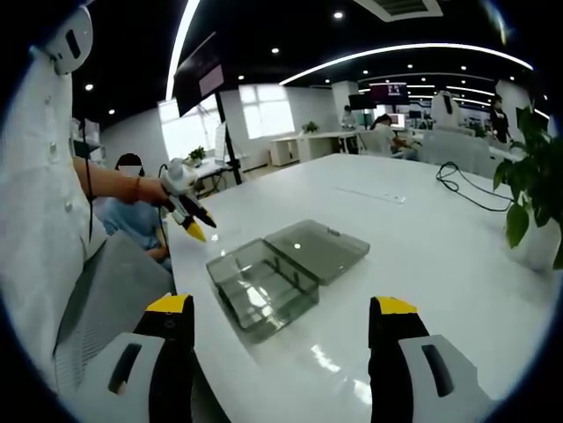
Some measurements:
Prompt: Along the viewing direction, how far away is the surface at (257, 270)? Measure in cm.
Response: 33.4

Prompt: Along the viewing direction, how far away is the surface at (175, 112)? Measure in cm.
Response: 371.9

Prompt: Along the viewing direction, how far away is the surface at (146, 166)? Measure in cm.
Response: 371.9

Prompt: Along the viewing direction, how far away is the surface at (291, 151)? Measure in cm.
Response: 489.5

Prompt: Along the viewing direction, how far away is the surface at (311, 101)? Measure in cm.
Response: 549.8

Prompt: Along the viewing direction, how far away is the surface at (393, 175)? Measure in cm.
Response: 67.2

